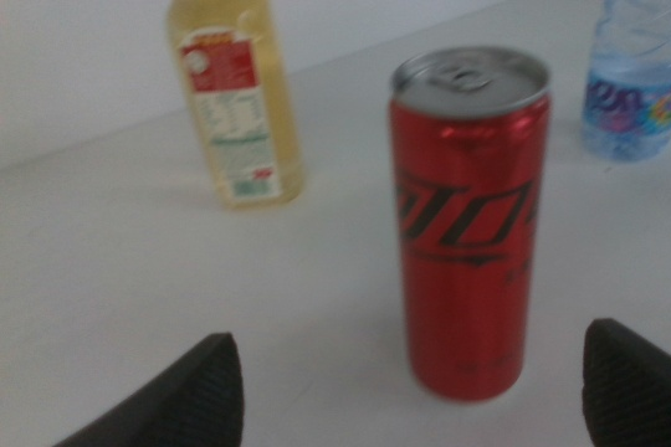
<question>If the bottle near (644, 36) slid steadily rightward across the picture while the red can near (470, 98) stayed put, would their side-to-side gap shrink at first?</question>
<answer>no</answer>
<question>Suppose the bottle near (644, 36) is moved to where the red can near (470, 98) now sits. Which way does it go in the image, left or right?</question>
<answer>left</answer>
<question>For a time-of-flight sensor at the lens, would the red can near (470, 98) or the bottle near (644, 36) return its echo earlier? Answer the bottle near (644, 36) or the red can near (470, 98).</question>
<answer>the red can</answer>
